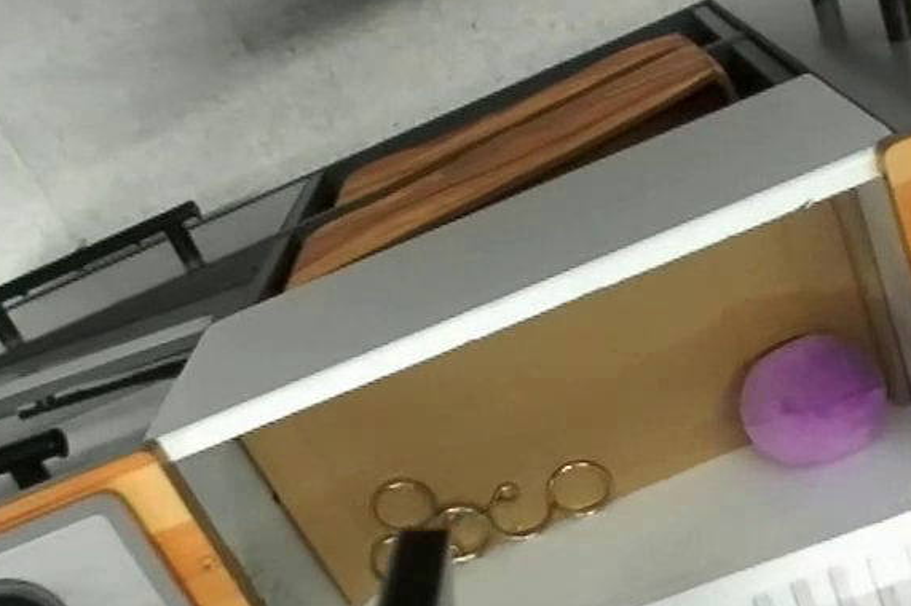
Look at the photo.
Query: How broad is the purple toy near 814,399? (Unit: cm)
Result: Approximately 7.3 cm.
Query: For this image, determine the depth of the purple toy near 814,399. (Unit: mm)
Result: Approximately 581 mm.
